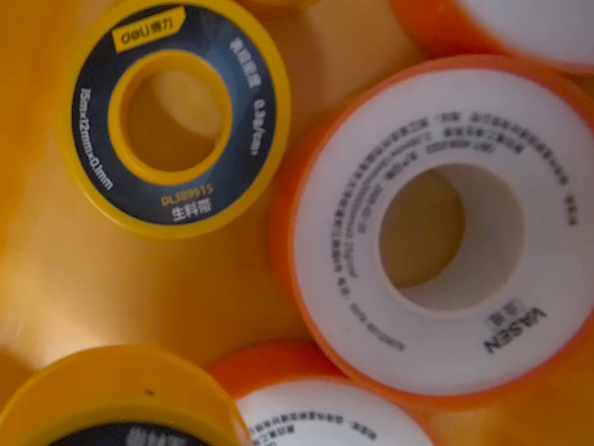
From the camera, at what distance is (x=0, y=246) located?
0.403 feet

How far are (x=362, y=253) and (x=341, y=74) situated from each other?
4.7 centimetres

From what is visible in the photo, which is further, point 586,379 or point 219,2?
point 586,379

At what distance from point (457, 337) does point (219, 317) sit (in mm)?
57

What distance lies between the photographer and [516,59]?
131mm

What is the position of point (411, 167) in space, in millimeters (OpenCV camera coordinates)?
(23, -11, 129)

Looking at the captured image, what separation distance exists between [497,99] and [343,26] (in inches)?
1.58

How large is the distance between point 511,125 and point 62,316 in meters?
0.12

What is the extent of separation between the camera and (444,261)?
15.6 centimetres

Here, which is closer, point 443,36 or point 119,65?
point 119,65

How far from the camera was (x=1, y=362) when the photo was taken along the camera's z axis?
0.425 feet

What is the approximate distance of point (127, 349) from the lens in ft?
0.29

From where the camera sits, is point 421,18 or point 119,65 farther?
point 421,18

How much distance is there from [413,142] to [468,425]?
0.08m

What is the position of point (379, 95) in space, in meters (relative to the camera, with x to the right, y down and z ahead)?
(0.016, -0.026, 0.126)

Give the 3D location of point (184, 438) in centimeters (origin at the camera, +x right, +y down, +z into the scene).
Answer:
(-1.8, 3.2, 7.9)

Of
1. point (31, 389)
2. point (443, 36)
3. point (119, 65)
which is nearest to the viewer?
point (31, 389)

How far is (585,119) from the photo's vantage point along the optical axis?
135 mm

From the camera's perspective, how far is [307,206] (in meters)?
0.12

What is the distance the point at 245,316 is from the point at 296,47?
69 mm

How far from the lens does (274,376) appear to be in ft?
0.42

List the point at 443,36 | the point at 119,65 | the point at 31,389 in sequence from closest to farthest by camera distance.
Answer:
the point at 31,389
the point at 119,65
the point at 443,36

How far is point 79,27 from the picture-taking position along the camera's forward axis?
4.81 inches
